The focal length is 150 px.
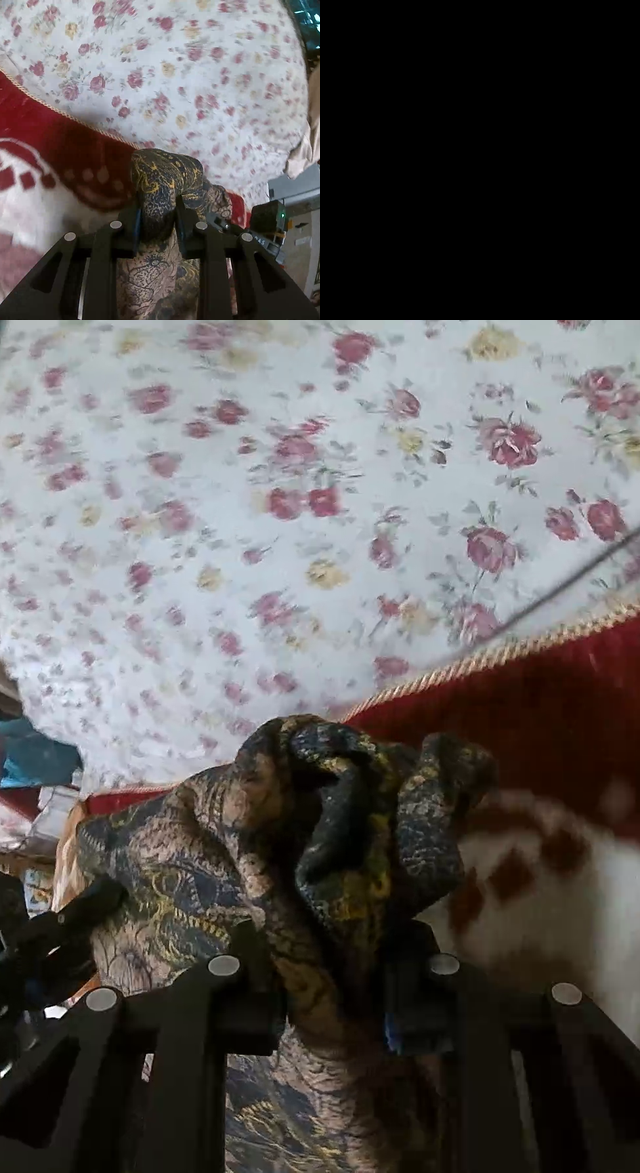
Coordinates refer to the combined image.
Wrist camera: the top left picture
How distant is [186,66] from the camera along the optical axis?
0.228 metres

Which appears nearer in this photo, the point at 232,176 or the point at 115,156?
the point at 115,156

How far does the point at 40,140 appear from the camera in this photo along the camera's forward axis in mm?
168

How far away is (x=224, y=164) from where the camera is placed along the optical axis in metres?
0.426

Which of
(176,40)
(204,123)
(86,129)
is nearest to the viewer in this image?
(176,40)

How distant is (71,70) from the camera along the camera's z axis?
0.569ft

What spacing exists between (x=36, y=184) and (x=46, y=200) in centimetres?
2.4

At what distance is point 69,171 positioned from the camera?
0.622 feet

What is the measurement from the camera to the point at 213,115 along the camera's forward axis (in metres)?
0.316

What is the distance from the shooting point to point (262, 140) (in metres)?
0.467

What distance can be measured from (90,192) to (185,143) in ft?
0.718

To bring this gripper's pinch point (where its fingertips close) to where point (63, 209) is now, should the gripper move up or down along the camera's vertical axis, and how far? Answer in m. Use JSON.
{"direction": "down", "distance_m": 0.028}

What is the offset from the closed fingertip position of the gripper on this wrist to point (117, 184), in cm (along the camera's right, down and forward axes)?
(-6.7, 0.5, 11.2)

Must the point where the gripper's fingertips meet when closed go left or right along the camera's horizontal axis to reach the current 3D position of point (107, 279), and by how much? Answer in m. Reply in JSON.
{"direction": "left", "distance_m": 0.018}

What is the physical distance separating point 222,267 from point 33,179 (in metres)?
0.211

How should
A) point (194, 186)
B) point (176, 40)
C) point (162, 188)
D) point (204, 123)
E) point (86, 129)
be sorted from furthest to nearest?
point (204, 123), point (86, 129), point (176, 40), point (194, 186), point (162, 188)

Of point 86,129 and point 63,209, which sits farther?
point 86,129

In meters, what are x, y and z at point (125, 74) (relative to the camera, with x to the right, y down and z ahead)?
(-0.053, -0.134, 0.208)

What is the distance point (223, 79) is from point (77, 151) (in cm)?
31.0

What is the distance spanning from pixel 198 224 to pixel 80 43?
26.4 cm

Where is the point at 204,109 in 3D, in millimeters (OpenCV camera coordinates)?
(95, -105, 298)

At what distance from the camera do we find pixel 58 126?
201mm

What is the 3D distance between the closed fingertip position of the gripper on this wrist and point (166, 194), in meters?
0.030

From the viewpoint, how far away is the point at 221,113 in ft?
1.066

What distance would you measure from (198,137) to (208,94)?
0.099 meters

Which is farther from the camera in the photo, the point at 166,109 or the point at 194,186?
the point at 166,109

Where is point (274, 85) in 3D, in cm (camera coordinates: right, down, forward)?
(30.8, -20.0, 28.2)
